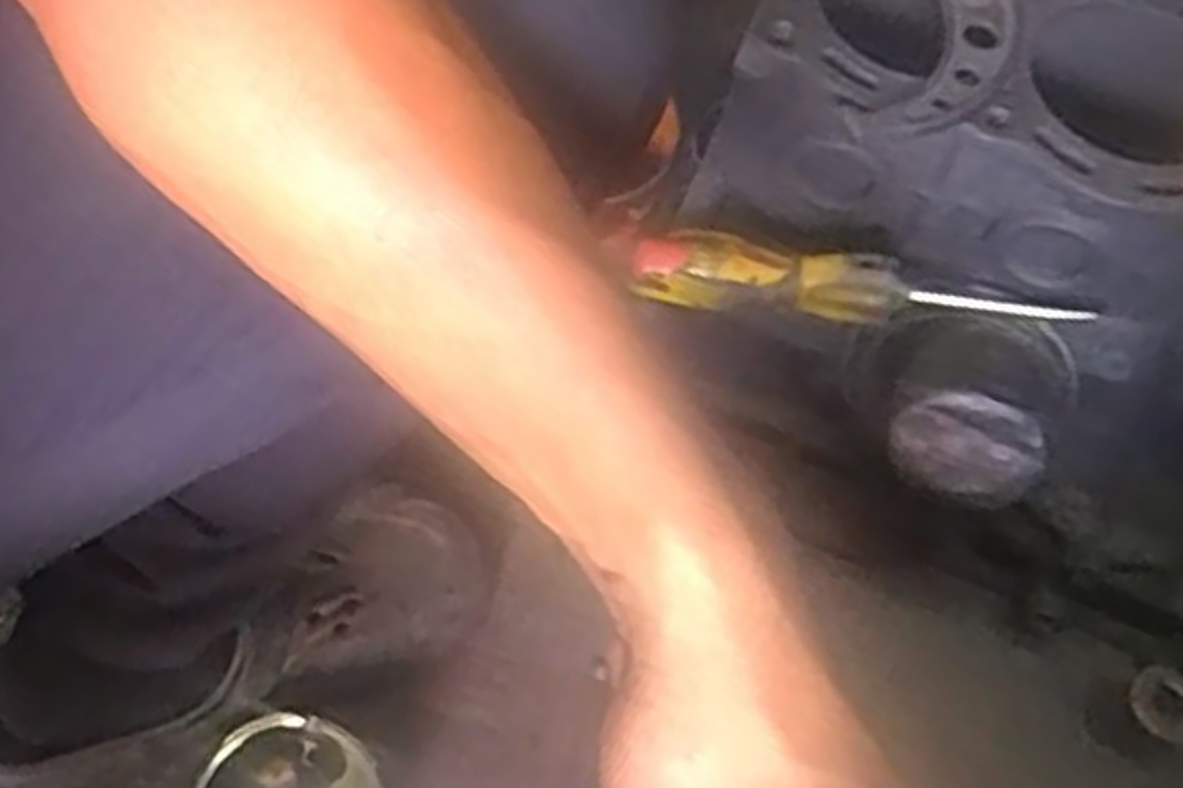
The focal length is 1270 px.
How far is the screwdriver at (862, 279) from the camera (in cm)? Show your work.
Edge pixels: (627, 273), (1097, 313)
Actual size across the line of sight ≈ 21.0 cm
Apparent size = √((1097 − 627)² + (313 − 273)²) = 472 px
Distance from the camera = focal length × actual size ÷ apparent size = 1270 × 21.0 ÷ 472 = 56.5 cm
